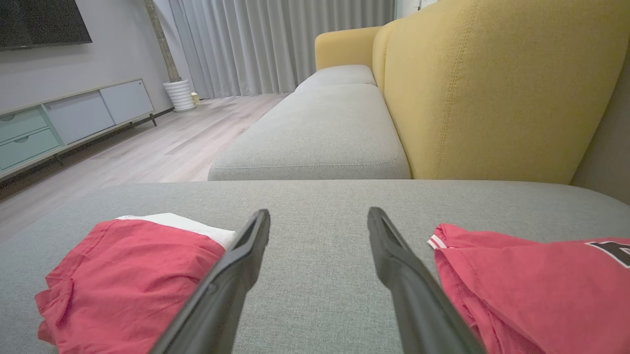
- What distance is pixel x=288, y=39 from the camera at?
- 3295 mm
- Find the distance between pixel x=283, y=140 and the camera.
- 702 mm
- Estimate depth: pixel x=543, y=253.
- 218 mm
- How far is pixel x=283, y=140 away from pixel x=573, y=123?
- 629 mm
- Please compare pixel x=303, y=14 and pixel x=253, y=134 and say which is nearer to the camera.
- pixel x=253, y=134
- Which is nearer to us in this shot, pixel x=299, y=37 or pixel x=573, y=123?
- pixel x=573, y=123
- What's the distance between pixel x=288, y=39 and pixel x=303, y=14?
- 354 mm
